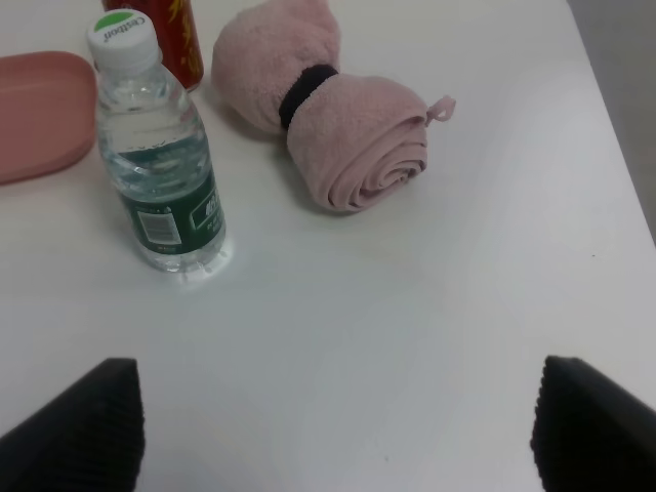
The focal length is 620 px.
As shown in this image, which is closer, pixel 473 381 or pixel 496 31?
pixel 473 381

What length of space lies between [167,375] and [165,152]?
128mm

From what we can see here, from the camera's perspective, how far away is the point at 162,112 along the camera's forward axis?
32.1cm

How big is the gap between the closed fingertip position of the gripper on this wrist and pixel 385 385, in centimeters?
24.7

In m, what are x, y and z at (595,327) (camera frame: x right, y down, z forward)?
(0.163, 0.050, 0.388)

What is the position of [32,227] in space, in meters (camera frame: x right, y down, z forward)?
(-0.202, -0.013, 0.428)

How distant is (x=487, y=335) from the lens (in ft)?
1.25

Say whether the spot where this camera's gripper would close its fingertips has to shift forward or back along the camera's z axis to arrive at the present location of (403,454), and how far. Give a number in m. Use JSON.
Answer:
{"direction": "forward", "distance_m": 0.216}

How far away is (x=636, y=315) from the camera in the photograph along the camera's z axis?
394 mm

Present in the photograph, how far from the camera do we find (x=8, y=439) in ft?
0.29

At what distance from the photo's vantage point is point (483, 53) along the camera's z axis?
1.834 feet

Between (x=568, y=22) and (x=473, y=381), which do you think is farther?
(x=568, y=22)

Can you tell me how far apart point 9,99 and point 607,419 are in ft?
1.72

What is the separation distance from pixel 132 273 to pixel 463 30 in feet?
1.23

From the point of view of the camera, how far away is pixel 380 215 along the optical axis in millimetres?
440

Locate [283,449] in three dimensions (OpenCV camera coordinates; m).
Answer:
(-0.025, 0.109, 0.337)

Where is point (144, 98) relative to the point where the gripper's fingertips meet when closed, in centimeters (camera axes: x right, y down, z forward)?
(-9.5, -10.3, 19.1)

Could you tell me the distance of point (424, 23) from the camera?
1.924 ft

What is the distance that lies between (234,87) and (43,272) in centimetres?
18.0

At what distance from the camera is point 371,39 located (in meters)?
0.57

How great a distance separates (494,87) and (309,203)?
20.3cm

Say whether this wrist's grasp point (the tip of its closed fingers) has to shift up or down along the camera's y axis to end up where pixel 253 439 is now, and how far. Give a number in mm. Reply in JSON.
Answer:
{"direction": "down", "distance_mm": 74}

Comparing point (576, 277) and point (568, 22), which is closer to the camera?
point (576, 277)

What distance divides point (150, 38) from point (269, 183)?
0.587 ft

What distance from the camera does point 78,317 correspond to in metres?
0.39
